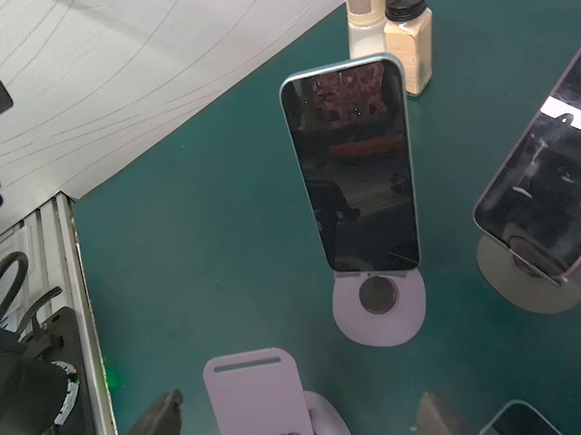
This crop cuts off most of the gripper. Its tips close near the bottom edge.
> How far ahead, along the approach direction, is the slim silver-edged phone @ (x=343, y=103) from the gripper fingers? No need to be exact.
14 centimetres
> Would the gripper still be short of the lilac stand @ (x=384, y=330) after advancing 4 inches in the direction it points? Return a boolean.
true
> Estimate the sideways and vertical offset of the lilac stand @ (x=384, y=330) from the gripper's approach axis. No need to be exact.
8 centimetres right, 13 centimetres down
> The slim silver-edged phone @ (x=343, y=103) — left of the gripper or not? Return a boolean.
false
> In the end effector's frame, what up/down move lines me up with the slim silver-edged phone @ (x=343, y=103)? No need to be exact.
5 centimetres up
